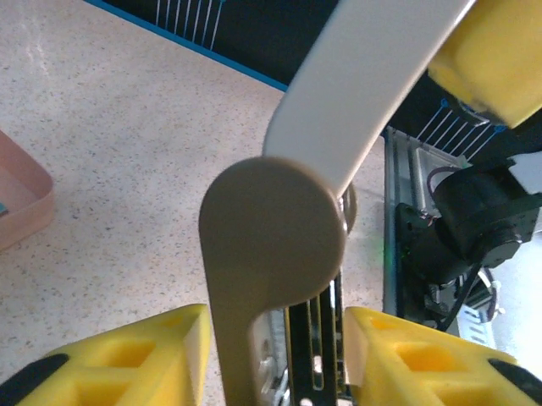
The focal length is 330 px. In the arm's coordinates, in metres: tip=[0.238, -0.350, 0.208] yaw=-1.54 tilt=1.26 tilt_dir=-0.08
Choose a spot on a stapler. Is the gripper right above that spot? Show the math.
Stapler: pixel (271, 228)
Spot straight below the gripper: (275, 323)
Error right in the picture ≈ -0.016 m
Error up in the picture ≈ -0.007 m (measured parallel to the ground, though from here the point appears above the landing spot)
Picture right, in the arm's axes = (cos(yaw), sin(yaw)) = (cos(-1.54), sin(-1.54)) = (0.031, -1.000)
Picture up, in the arm's axes = (-sin(yaw), cos(yaw)) = (1.000, 0.031)
Move = error right · picture right + error up · picture up = -0.016 · (0.031, -1.000) + (-0.007) · (1.000, 0.031) = (-0.007, 0.016) m
New position = tip + move = (0.238, -0.350) + (-0.007, 0.016) = (0.231, -0.334) m
Distance to move = √((-0.007)² + 0.016²) = 0.017 m
Lined up (within 0.02 m)? 0.017 < 0.02, so yes
